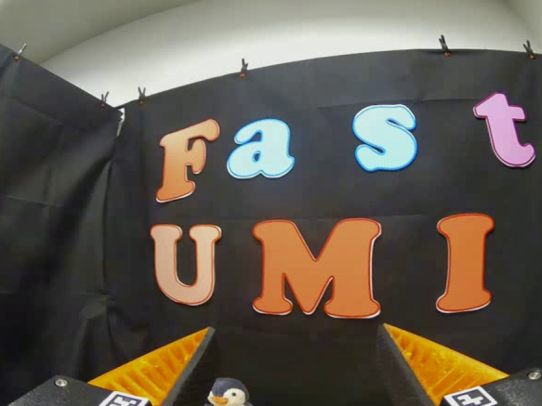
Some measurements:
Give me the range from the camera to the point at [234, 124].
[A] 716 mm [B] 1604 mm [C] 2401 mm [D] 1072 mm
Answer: [D] 1072 mm
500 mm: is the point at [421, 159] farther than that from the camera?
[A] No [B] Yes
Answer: [B] Yes
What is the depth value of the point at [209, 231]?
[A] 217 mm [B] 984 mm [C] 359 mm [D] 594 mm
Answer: [B] 984 mm
